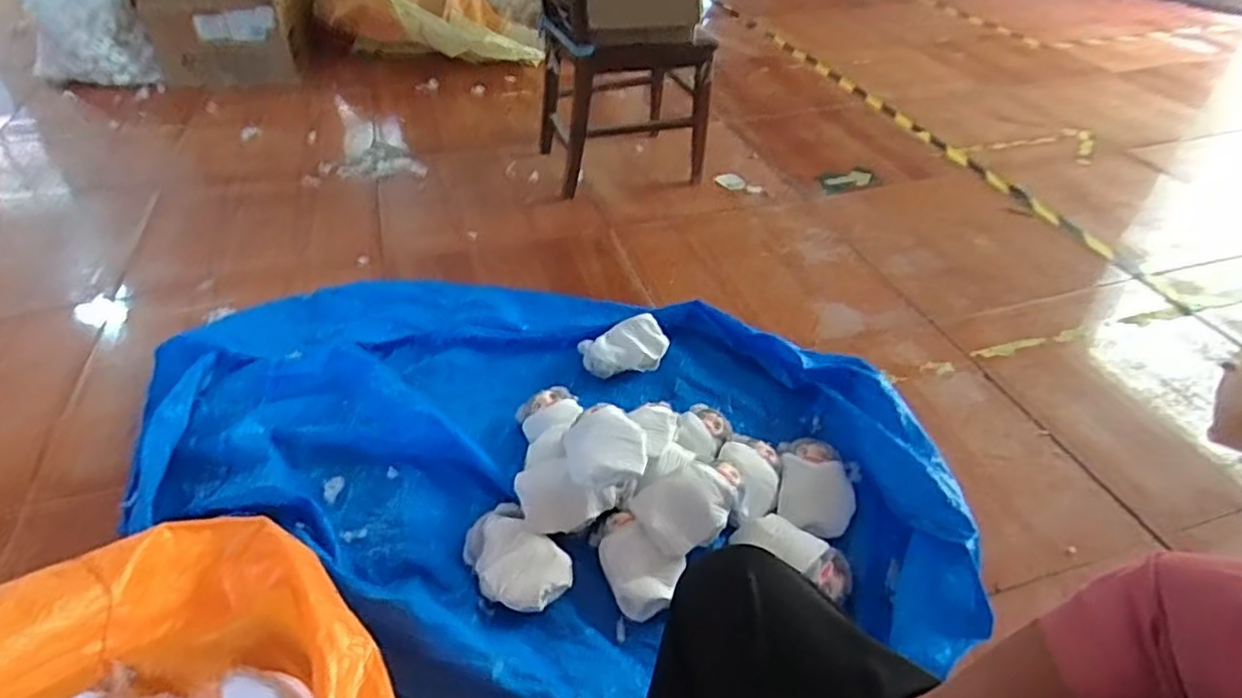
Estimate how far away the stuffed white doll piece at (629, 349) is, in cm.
137.7
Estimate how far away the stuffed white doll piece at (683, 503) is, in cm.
103.7
